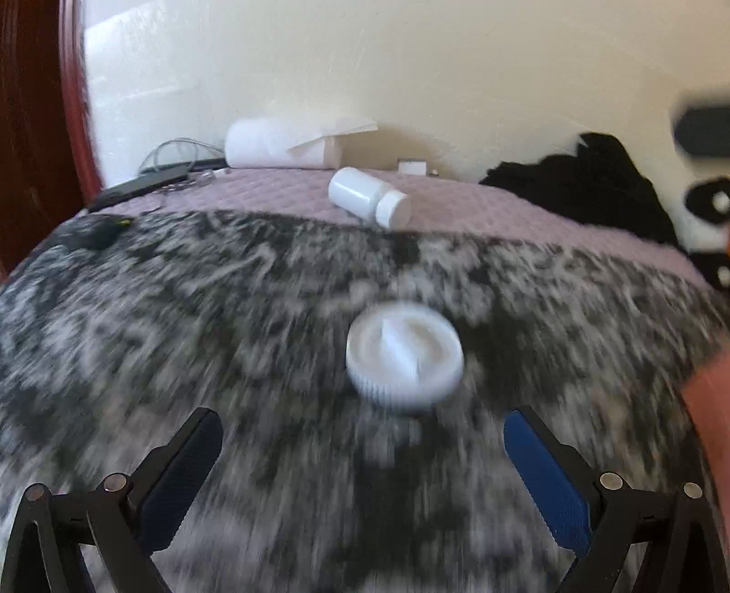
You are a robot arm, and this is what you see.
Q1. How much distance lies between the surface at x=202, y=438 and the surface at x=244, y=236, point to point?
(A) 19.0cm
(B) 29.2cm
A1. (A) 19.0cm

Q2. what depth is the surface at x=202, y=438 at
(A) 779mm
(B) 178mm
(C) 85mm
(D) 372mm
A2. (C) 85mm

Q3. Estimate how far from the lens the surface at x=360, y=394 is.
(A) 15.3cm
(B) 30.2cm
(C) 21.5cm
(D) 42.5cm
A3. (A) 15.3cm

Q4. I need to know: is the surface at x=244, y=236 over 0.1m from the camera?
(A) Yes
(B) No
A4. (A) Yes

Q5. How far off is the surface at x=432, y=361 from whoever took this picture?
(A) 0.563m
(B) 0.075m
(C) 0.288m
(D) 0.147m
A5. (D) 0.147m

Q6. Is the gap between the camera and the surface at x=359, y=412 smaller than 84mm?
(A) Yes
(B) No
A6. (B) No

